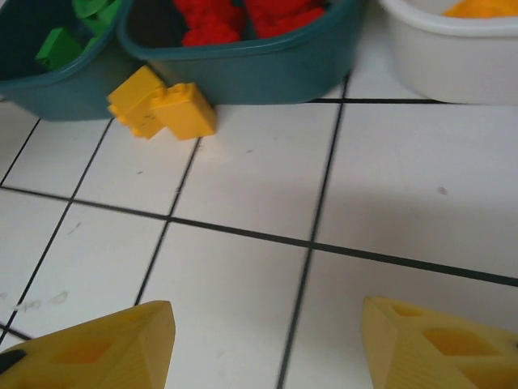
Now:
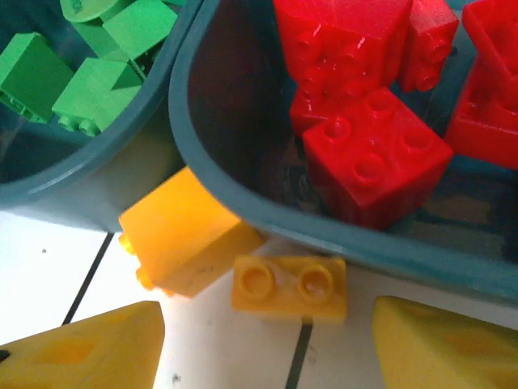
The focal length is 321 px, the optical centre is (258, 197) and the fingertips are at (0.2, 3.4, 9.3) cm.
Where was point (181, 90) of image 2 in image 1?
[123, 22]
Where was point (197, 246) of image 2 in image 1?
[141, 98]
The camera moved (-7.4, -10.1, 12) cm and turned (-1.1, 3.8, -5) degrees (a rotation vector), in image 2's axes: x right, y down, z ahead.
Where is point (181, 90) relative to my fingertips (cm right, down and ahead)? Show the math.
Match in image 1: (123, 22)
Lens distortion: too large to triangulate
Depth ~ 8.5 cm
Right of the camera = (x - centre x) * depth / focal length = (181 - 258) * 8.5 / 321 = -2.0 cm
Down from the camera = (y - centre y) * depth / focal length = (90 - 197) * 8.5 / 321 = -2.8 cm
Offset = (right, down, depth) - fingertips = (-2.0, -2.8, 8.5) - (0.2, 3.4, 9.3) = (-2.2, -6.2, -0.8) cm
Between the fingers? no
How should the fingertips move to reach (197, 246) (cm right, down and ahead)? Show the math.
Match in image 1: (141, 98)
Lens distortion: small
Corrected for the turn = (141, 98) rotated by (1.1, -3.8, 5) degrees = (125, 77)
Disparity in y = 77 - 246 = -169 px
Pixels from centre = 77 - 197 = -120 px
Depth = (focal length * move down - pixels from centre * move ahead) / disparity = (321 * (-10.1) - (-120) * 12) / (-169) = (-3242.1 - (-1440)) / (-169) = -1802.1 / (-169) = 10.7 cm
Right of the camera = (x - centre x) * depth / focal length = (197 - 258) * 10.7 / 321 = -2.0 cm
Down from the camera = (y - centre y) * depth / focal length = (246 - 197) * 10.7 / 321 = 1.6 cm
Offset = (right, down, depth) - fingertips = (-2.0, 1.6, 10.7) - (0.2, 3.4, 9.3) = (-2.2, -1.8, 1.4) cm
Between the fingers? no
